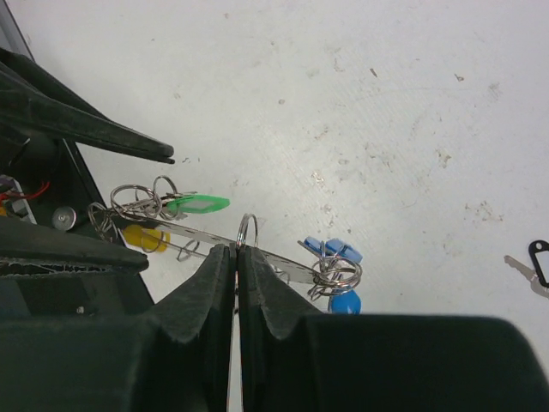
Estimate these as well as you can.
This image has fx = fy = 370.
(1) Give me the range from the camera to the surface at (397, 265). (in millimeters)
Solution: 396 mm.
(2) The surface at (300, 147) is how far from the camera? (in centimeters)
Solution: 42 cm.
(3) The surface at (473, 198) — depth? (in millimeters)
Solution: 405 mm.
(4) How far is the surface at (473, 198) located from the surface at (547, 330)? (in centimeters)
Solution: 14 cm.
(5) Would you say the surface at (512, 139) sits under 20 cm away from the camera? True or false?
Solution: False.
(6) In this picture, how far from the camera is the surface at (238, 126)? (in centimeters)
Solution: 43 cm.
